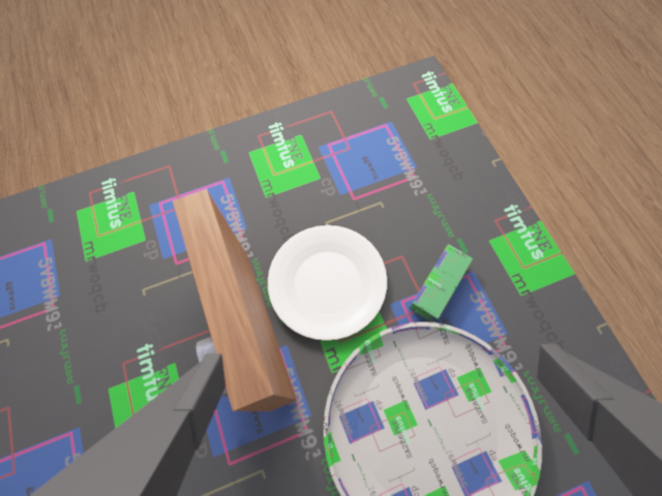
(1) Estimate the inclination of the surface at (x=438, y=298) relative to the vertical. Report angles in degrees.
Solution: 90 degrees
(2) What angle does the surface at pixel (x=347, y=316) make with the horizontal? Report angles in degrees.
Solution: 24 degrees
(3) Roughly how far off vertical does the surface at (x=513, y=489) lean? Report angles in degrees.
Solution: 60 degrees
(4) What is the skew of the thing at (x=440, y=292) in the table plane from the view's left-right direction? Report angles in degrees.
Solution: 56 degrees
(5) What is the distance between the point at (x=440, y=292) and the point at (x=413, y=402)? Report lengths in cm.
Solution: 13.5 centimetres
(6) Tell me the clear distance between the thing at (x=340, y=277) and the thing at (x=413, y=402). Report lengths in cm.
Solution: 1.8 centimetres
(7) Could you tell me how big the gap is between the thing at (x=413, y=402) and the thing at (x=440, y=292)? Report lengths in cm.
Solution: 0.5 centimetres
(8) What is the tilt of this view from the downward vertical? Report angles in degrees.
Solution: 22 degrees
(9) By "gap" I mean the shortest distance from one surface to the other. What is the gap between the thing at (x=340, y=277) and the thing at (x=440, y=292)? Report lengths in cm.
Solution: 3.4 centimetres
